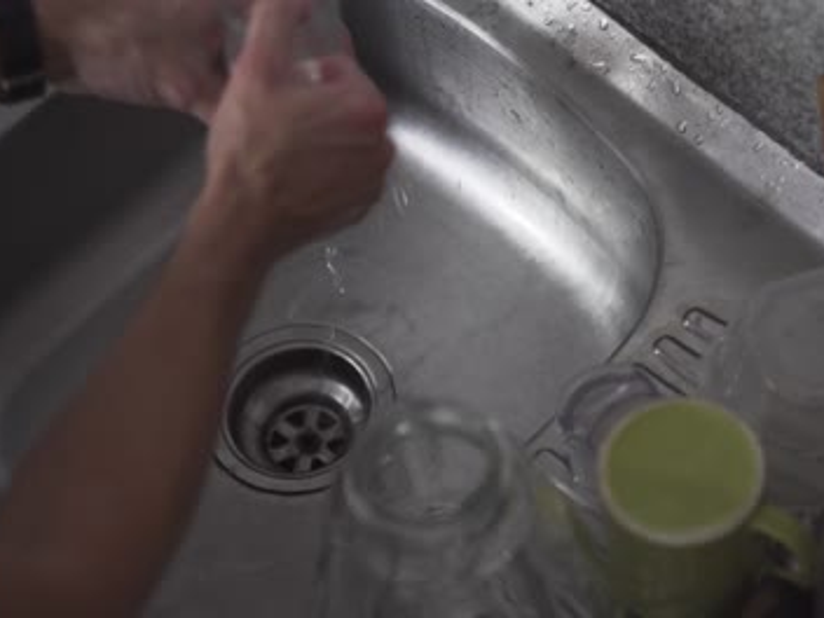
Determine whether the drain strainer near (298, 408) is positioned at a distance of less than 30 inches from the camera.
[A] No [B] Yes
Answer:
A
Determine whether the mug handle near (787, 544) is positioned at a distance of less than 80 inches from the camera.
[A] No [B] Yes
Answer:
B
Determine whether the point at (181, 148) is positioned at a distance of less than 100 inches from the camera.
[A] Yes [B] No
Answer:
A
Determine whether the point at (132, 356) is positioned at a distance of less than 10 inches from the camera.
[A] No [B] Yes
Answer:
A
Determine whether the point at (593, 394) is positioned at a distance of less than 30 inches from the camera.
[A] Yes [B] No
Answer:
B
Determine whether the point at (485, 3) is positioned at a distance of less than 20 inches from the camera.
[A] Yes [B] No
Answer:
B
